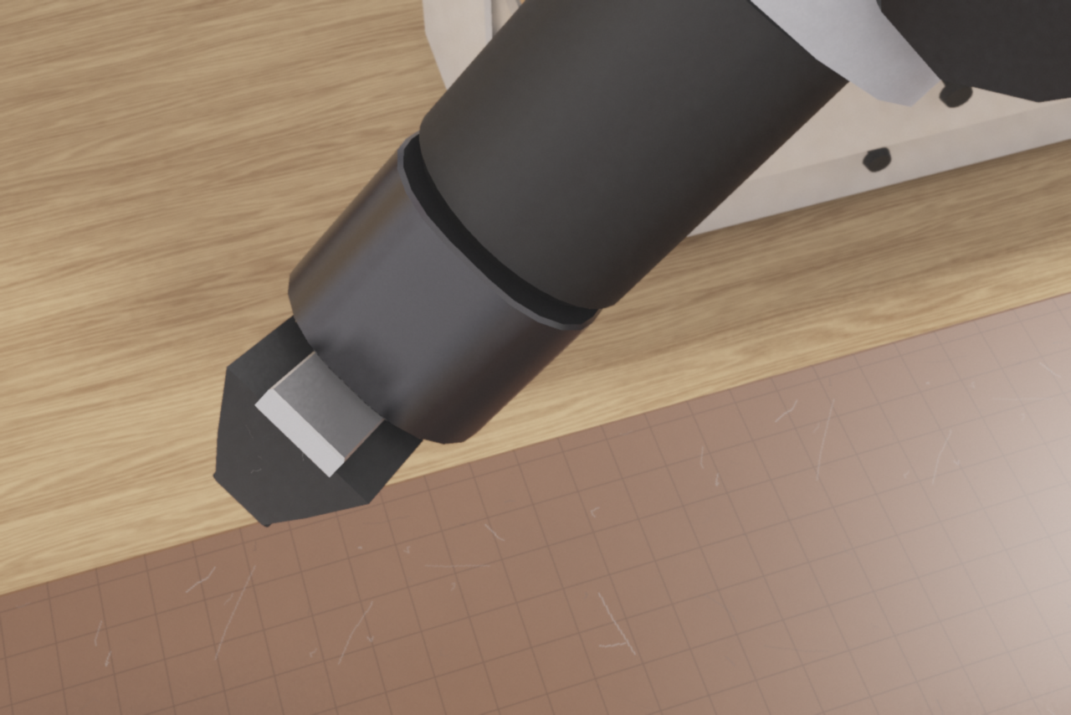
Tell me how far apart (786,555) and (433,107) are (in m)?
0.26

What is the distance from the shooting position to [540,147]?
271mm

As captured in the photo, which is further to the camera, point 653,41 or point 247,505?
point 247,505

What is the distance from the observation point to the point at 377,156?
4.894ft

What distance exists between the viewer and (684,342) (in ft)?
4.50

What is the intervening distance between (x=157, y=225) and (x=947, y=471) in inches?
42.30

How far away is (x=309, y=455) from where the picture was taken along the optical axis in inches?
11.26

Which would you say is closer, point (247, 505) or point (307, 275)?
point (307, 275)

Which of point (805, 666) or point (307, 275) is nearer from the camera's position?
point (307, 275)

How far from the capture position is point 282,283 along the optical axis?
4.614ft

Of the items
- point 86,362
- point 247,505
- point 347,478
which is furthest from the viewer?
point 86,362

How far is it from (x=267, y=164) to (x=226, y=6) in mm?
236

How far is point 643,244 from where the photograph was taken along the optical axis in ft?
0.93

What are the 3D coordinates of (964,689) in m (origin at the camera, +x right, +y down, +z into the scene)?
(0.142, 0.110, 0.480)

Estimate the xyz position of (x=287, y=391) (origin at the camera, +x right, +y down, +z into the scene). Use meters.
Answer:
(-0.049, 0.007, 0.286)

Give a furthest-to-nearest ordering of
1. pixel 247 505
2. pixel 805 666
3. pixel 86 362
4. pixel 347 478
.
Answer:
1. pixel 86 362
2. pixel 805 666
3. pixel 247 505
4. pixel 347 478

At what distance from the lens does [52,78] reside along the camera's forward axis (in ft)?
5.08

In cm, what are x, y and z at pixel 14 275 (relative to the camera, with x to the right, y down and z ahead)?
(-50.8, -8.0, 141.1)

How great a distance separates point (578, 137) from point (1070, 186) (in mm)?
1325

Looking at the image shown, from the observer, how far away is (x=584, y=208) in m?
0.27

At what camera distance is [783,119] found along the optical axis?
0.880 ft

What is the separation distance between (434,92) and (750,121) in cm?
130.4

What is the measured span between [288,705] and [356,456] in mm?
207
